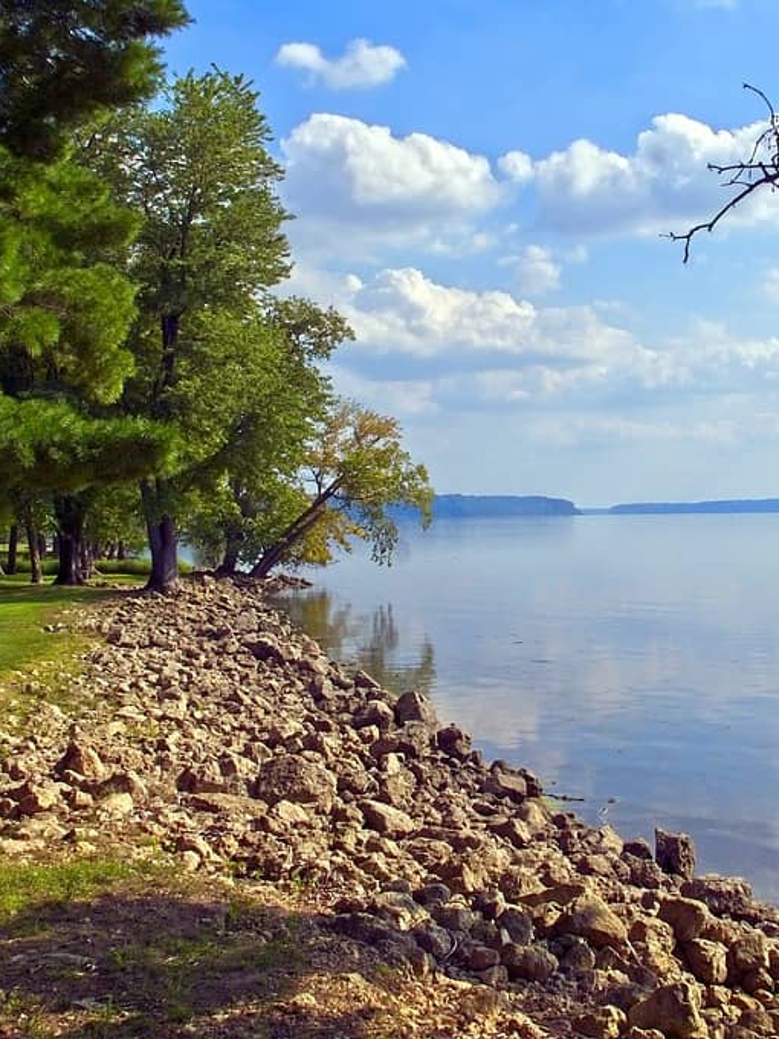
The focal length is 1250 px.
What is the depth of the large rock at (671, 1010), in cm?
591.4
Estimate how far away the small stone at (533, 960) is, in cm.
646.5
